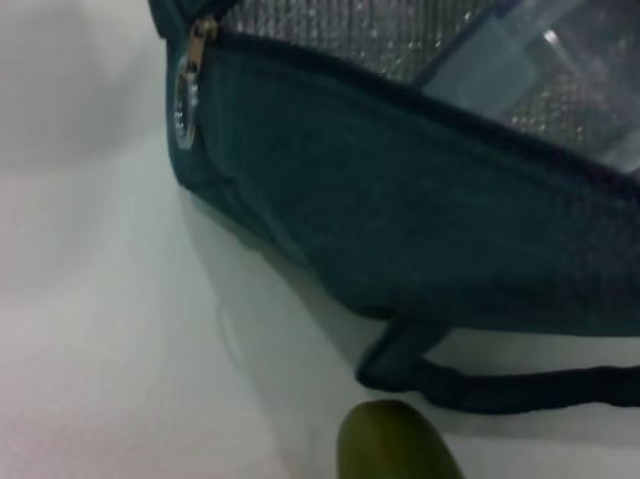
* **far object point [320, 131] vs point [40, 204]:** Point [40, 204].
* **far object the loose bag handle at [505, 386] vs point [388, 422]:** The loose bag handle at [505, 386].
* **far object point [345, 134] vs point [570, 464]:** Point [570, 464].
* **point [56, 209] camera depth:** 283mm.
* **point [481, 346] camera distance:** 276mm.
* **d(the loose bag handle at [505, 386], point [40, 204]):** 202mm.
